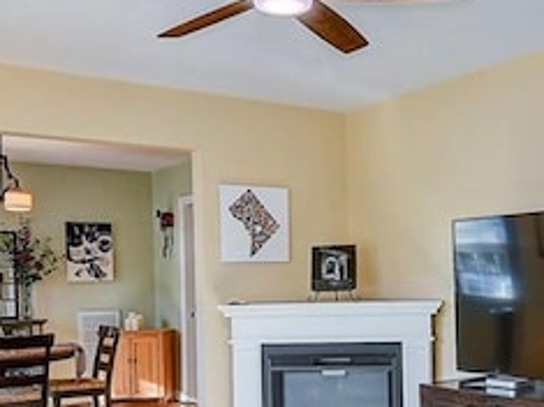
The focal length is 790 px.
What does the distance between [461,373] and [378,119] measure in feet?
6.32

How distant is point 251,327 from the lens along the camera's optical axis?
4996 mm

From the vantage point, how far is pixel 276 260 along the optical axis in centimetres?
540

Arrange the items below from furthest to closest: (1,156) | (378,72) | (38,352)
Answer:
(1,156) → (38,352) → (378,72)

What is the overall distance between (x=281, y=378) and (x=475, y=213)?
5.25 feet

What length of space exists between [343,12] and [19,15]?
1.45 m

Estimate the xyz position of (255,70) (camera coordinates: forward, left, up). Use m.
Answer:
(4.68, 0.07, 0.75)

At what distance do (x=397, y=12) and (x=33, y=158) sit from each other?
5432 mm

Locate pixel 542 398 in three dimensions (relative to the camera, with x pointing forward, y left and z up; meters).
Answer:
(3.39, -1.23, -0.89)

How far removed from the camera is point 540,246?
144 inches

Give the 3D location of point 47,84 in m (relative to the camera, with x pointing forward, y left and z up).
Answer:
(4.76, 1.24, 0.66)

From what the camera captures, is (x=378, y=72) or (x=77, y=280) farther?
(x=77, y=280)

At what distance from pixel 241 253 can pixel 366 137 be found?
1.21 meters

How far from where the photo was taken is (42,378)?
5.72 meters

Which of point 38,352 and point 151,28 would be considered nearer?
point 151,28

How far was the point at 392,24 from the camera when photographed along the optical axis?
3.81m

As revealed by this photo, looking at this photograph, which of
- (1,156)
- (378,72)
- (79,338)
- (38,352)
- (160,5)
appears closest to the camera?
(160,5)

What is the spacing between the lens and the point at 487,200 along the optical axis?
4.48 metres

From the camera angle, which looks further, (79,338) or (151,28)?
(79,338)

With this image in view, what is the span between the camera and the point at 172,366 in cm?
827

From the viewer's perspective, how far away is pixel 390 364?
480 centimetres

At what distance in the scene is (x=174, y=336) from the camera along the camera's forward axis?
834cm

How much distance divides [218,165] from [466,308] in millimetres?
1954
